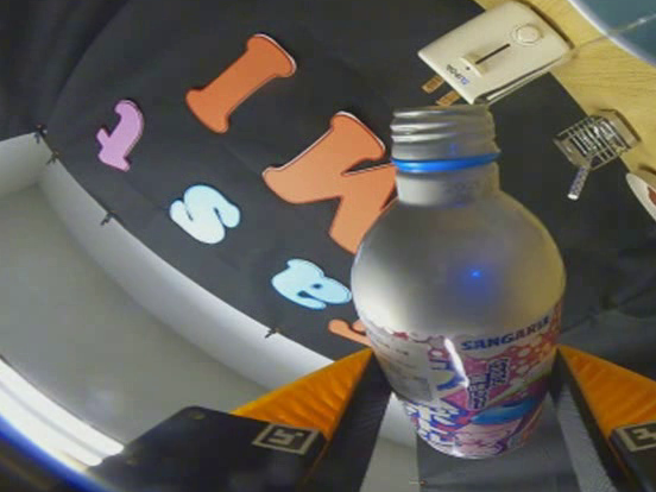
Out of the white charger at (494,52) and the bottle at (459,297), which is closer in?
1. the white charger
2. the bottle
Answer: 2
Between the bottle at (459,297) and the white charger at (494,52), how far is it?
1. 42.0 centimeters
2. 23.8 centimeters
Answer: 1
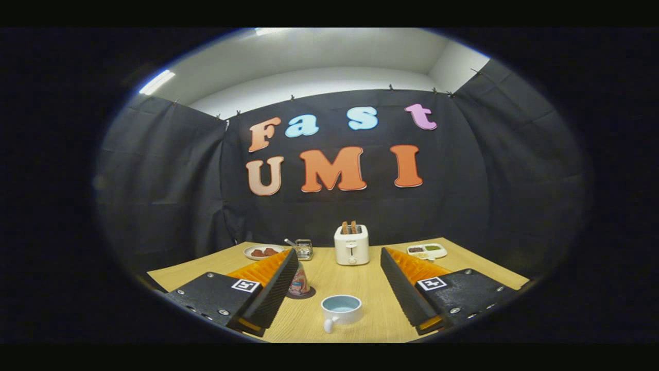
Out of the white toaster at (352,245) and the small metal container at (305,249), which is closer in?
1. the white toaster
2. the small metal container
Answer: 1
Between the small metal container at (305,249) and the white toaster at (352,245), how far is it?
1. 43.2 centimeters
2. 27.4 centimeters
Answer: 2
